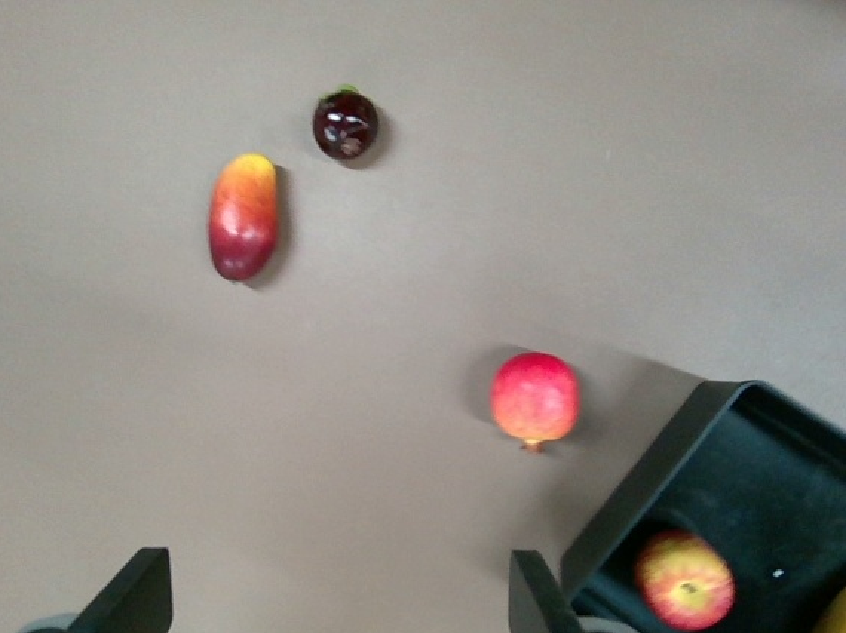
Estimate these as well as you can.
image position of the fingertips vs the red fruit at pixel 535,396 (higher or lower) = lower
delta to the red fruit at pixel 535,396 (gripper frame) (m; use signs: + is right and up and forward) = +0.139, +0.007, +0.306
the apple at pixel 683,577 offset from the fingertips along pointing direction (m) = 0.284
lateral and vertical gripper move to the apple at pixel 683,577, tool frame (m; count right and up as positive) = +0.257, -0.136
